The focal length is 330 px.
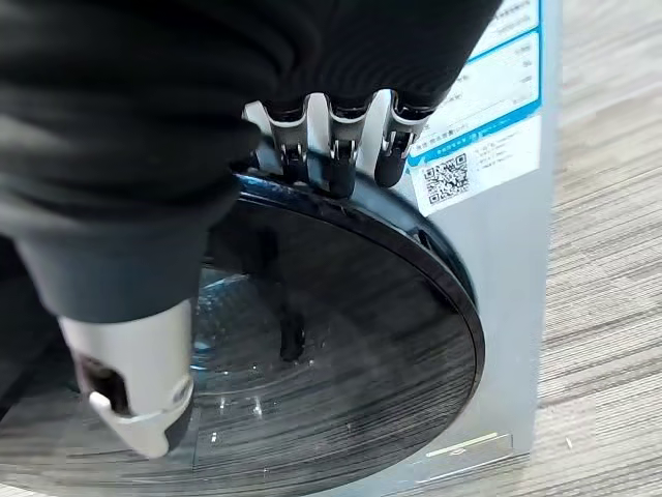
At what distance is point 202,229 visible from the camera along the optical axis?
6.6 cm

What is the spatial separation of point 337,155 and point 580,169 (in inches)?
33.44

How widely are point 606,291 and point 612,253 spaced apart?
0.283ft

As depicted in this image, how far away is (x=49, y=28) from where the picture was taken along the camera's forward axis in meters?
0.038

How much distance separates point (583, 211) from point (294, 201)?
0.762 meters

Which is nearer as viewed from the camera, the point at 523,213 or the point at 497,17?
the point at 497,17

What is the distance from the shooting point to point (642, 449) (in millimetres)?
414

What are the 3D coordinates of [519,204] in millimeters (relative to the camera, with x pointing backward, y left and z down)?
(-195, -121, -36)

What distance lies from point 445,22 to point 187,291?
0.077 metres

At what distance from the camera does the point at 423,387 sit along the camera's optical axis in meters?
0.260

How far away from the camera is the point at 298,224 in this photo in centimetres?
15.0

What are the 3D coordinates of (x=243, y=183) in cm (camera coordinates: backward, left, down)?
(-13.7, 3.0, -3.4)

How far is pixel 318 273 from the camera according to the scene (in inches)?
6.81

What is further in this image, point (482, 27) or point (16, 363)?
point (16, 363)

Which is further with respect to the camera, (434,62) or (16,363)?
(16,363)

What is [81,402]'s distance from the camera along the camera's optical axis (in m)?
0.221

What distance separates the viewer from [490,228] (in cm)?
20.5
